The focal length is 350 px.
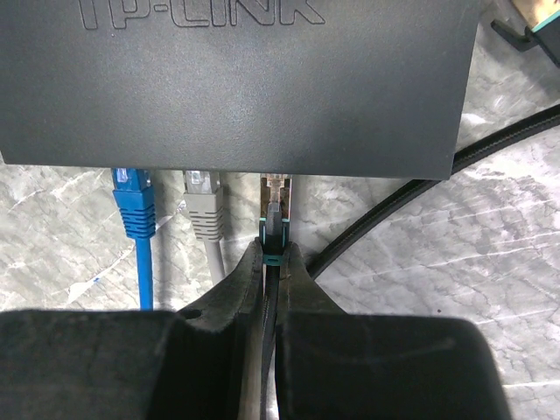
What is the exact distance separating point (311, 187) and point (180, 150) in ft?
0.175

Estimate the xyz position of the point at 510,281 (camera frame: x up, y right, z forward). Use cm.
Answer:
(-3.1, 9.5, 14.4)

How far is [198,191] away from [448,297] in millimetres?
117

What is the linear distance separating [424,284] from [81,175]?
0.161 m

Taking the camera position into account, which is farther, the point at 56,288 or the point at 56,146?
the point at 56,288

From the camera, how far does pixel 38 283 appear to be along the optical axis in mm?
184

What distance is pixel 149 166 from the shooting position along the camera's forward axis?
0.391 feet

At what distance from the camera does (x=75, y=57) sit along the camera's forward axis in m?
0.108

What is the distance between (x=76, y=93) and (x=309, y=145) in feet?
0.259

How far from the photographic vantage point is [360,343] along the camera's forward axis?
3.2 centimetres

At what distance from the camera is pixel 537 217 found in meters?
0.132

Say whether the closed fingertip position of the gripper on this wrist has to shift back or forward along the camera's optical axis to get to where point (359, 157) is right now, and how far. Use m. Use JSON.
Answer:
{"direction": "back", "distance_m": 0.042}

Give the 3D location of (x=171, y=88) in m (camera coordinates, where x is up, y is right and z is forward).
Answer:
(0.038, -0.036, 0.108)

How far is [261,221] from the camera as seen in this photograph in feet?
0.442

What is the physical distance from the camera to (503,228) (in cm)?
13.6

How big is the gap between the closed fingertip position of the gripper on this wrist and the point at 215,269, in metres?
0.028

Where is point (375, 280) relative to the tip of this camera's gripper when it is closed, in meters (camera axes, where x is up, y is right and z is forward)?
(-0.014, 0.045, 0.004)

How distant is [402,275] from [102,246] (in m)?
0.142

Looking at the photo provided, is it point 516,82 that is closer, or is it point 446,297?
point 516,82

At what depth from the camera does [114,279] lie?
17.5 centimetres

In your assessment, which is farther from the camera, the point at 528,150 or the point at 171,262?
the point at 171,262

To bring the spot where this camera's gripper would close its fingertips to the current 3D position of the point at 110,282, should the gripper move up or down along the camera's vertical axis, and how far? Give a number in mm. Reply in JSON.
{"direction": "down", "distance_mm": 20}

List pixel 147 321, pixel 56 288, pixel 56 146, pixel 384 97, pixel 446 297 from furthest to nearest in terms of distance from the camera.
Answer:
pixel 56 288 > pixel 446 297 > pixel 56 146 > pixel 384 97 > pixel 147 321

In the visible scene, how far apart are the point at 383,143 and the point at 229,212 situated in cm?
7.4

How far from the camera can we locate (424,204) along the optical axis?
0.137m

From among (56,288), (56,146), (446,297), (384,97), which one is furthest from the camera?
(56,288)

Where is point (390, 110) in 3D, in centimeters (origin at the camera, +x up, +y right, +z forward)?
(2.9, 3.1, 10.1)
